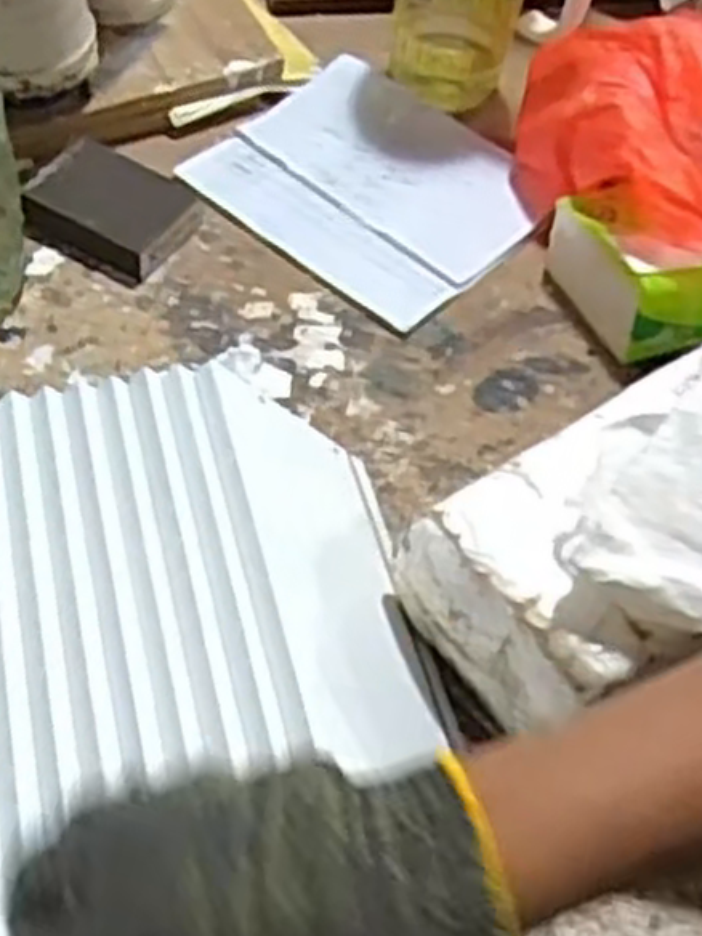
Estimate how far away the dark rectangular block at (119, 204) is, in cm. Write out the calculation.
Edge pixels: (32, 177), (180, 246)
Actual size ≈ 10.6 cm
Size in pixels = √((180 − 32)² + (246 − 177)²) = 163 px
Focal length ≈ 1240 px
Distance = focal length × actual size ÷ size in pixels = 1240 × 10.6 ÷ 163 = 80.6 cm
